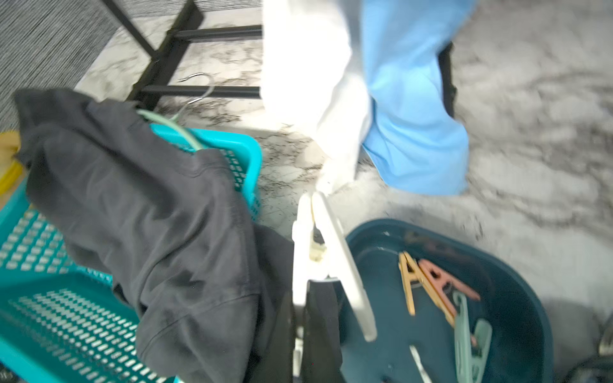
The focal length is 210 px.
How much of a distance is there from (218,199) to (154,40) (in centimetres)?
63.7

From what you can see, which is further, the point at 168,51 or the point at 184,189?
the point at 168,51

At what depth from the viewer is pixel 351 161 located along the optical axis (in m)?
0.28

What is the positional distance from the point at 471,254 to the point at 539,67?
317 mm

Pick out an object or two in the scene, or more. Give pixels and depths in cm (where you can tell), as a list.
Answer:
- teal basket (49, 315): 26.3 cm
- dark grey t-shirt (149, 206): 22.8 cm
- dark blue tray (531, 298): 16.5 cm
- pale green hanger (174, 125)
- white plastic clothespin (317, 244)

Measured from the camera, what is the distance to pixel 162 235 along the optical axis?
20.4 centimetres

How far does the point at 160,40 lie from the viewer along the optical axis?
0.58m

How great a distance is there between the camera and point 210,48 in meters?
0.52

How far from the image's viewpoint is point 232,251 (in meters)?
0.18

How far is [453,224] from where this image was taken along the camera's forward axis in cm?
25.9

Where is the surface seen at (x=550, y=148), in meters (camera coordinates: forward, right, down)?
(0.268, 0.316, -0.044)

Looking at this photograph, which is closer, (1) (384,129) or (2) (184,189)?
(2) (184,189)

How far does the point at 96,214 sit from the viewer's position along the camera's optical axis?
25.1 centimetres

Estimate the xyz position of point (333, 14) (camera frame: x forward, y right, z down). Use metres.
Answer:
(0.168, 0.028, -0.126)

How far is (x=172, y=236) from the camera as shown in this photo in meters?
0.20

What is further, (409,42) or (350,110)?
(350,110)

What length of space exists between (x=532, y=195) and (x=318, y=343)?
0.33 m

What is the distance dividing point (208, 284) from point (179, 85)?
0.48 metres
